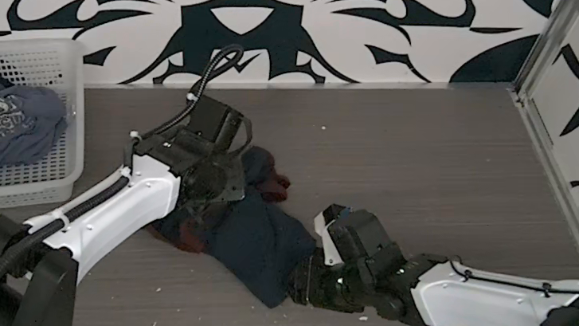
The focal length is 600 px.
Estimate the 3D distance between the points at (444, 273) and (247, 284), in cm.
36.4
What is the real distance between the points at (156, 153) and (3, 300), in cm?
23.2
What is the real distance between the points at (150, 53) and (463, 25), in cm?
61.5
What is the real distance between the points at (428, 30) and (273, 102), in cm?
33.6
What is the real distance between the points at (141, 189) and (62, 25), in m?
0.667
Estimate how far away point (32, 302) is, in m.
0.493
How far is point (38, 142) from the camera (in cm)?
109.5
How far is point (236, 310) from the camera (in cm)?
93.3
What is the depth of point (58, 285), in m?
0.486
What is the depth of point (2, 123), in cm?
108.9
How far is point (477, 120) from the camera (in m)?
1.225
